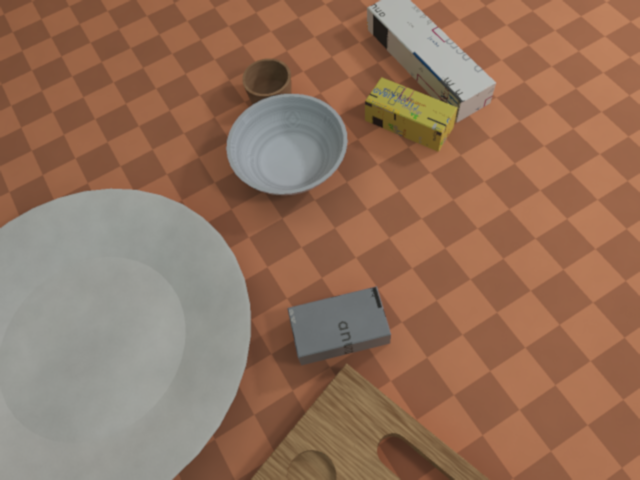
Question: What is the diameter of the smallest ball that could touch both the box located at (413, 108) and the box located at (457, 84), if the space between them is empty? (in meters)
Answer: 0.006m.

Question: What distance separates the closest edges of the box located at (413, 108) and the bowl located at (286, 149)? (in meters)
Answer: 0.027m.

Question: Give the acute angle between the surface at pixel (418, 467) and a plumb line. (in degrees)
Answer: 90°.

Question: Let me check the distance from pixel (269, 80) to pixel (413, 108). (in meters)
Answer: 0.140m.

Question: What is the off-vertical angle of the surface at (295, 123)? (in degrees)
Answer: 46°.

